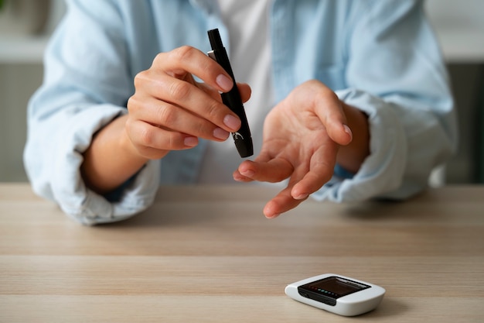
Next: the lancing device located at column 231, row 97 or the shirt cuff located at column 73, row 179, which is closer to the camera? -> The lancing device is closer to the camera.
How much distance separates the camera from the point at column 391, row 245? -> Approximately 77.9 centimetres.
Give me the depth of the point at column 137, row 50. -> Roughly 102.3 centimetres.
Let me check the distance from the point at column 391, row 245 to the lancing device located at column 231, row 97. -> About 18.7 centimetres apart.
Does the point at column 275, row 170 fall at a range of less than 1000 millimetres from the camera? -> Yes.
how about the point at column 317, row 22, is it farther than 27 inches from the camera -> Yes.
